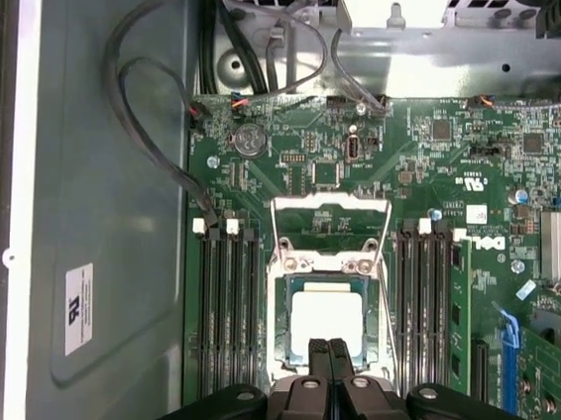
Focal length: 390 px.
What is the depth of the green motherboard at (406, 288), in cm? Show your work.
Actual size ≈ 18.5 cm
Endpoints: (405, 391), (410, 99)
Size in the image = √((410 - 405)² + (391 - 99)²) = 292 px
Depth = focal length × actual size / size in the image = 390 × 18.5 / 292 = 24.7 cm
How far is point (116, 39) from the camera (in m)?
0.156
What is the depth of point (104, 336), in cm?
16.1
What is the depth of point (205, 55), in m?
0.269
